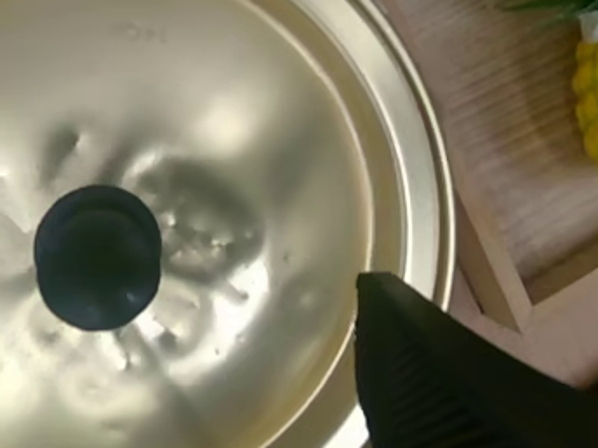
the black knob how wide
Answer:
About 26 mm.
Depth reading at the black knob?
Answer:
About 133 mm.
